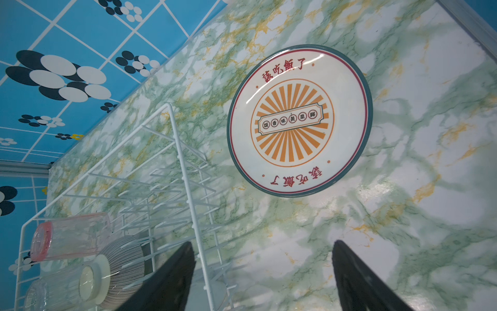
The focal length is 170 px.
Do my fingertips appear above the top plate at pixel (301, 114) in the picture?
no

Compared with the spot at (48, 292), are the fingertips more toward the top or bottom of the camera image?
top

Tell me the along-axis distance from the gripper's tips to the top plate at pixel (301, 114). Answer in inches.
7.1 inches

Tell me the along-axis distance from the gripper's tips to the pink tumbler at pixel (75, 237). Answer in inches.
6.7 inches

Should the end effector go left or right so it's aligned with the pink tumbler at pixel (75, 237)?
left

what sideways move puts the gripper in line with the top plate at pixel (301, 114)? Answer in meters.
right 0.058 meters

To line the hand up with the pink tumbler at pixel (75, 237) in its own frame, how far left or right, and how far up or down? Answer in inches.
left 14.2 inches; down 7.9 inches

